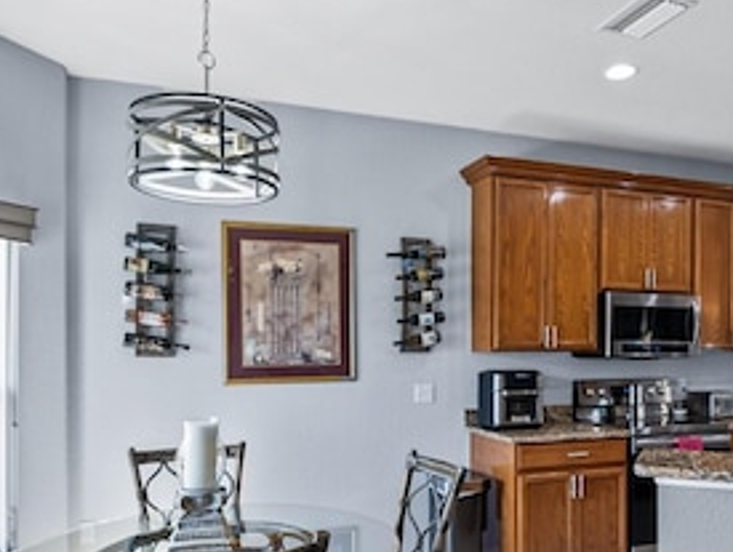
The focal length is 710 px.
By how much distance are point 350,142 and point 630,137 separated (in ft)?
6.20

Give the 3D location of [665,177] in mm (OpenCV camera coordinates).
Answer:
(2063, -650, 4830)

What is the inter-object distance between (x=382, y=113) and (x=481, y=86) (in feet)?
2.36

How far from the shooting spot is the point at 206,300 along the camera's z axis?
4.07 m

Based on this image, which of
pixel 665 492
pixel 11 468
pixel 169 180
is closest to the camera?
pixel 665 492

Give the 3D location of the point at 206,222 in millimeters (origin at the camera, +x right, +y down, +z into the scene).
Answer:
(-863, -263, 4103)

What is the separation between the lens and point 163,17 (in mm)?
3237

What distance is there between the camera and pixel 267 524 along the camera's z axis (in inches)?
105

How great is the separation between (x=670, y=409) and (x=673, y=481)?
2.78 meters

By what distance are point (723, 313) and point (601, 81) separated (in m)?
2.05

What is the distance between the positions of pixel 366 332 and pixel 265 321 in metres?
0.61

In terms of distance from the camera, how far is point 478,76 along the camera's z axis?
12.4 ft

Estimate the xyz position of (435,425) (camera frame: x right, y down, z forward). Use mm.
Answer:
(454, 965, 4397)

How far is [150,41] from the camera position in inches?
137

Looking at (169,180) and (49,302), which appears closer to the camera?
(169,180)

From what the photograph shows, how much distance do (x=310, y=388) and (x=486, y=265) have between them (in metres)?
1.31

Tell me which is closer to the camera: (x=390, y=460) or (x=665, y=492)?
(x=665, y=492)

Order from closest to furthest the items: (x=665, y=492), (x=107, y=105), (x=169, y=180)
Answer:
(x=665, y=492) < (x=169, y=180) < (x=107, y=105)

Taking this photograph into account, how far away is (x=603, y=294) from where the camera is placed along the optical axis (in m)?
4.47

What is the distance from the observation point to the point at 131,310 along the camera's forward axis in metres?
3.90

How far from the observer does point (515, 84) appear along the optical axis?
12.7ft

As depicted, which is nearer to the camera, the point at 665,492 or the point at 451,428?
the point at 665,492

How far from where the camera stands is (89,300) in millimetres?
3891
